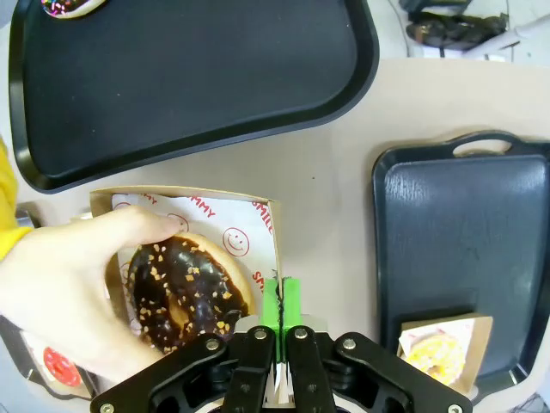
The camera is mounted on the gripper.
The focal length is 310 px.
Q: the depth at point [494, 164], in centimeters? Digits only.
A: 31.2
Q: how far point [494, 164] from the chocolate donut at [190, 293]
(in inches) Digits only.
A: 14.2
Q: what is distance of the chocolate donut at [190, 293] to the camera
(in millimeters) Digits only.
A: 163
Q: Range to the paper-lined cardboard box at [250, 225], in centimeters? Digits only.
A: 15.6
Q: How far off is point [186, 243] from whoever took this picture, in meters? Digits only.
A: 0.161
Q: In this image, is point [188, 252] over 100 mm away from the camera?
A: Yes.
